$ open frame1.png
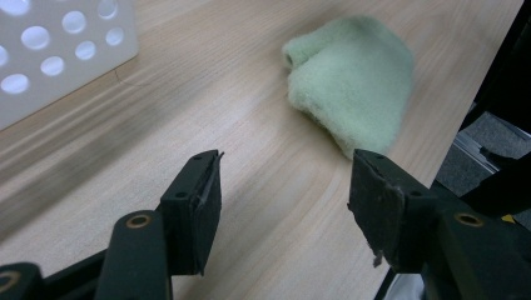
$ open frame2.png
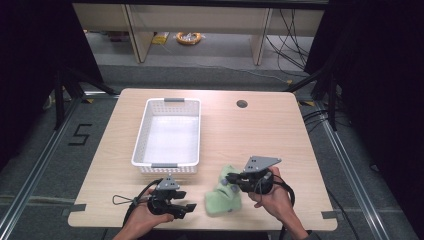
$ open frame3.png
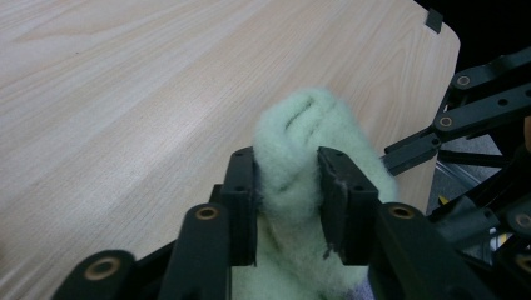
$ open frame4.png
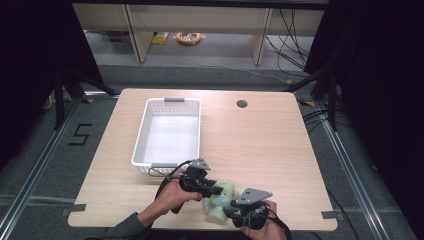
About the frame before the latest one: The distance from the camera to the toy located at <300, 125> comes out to 9.5 centimeters.
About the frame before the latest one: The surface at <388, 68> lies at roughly 25.5 centimeters from the camera.
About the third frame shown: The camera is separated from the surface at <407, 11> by 32.2 centimeters.
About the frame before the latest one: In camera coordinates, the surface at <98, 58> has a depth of 15.8 centimeters.
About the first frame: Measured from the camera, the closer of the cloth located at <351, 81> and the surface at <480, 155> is the cloth located at <351, 81>.
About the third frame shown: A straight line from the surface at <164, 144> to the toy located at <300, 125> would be 8.6 centimeters long.
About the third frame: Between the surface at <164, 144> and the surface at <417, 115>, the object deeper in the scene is the surface at <417, 115>.
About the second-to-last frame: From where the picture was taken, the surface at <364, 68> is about 24.2 centimeters away.
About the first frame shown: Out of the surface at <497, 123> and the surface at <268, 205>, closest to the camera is the surface at <268, 205>.
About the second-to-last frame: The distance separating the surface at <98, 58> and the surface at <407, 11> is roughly 33.4 centimeters.
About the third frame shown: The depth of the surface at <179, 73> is 17.3 centimeters.
